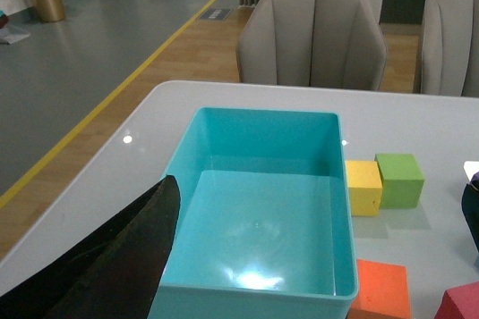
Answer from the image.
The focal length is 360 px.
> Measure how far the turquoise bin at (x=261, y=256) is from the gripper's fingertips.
41.5 centimeters
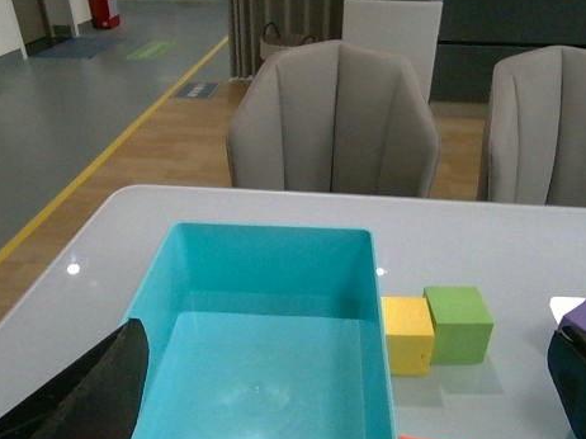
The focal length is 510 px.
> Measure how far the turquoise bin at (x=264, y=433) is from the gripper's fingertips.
41.6 centimeters
